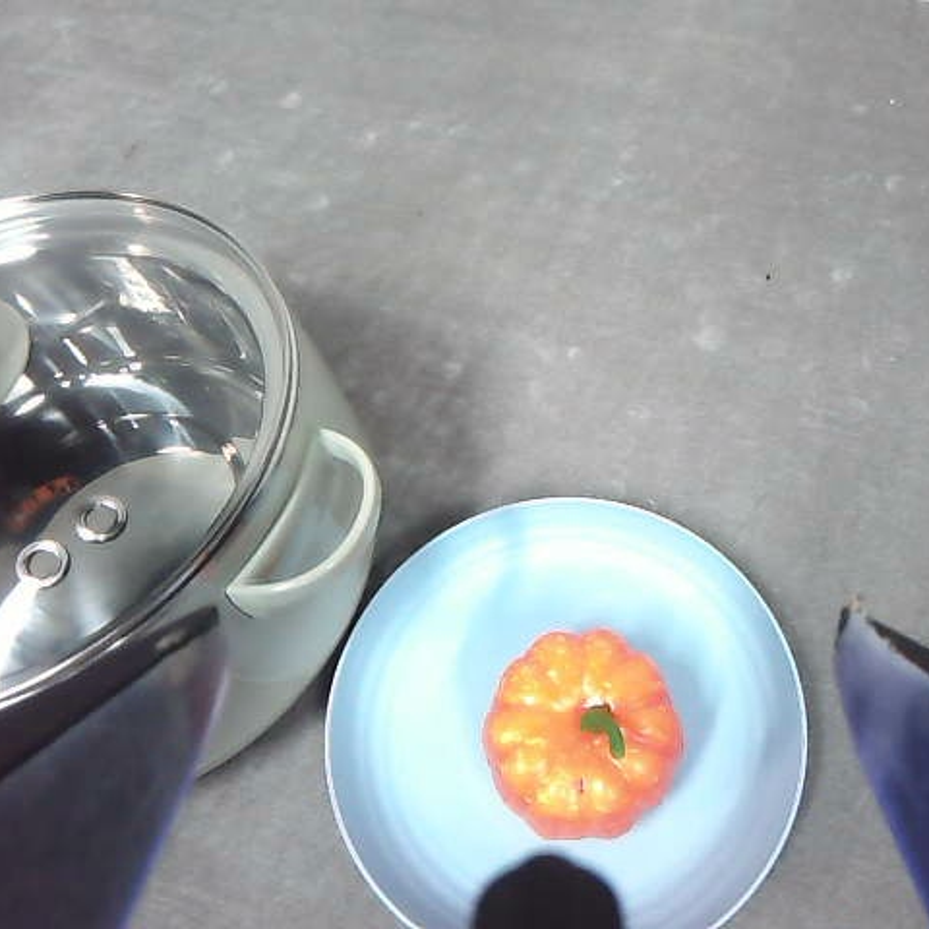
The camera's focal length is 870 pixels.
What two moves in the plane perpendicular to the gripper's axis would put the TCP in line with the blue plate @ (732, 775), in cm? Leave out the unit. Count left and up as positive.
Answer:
-8.3, -18.2
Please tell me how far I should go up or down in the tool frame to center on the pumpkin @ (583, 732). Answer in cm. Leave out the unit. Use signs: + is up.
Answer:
-14.0
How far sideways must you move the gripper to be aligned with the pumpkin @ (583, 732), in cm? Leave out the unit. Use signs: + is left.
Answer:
-1.9
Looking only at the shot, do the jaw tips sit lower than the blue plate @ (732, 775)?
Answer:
No
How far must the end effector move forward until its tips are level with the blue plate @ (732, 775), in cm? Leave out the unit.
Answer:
17.8
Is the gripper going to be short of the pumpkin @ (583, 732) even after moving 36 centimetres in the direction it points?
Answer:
No
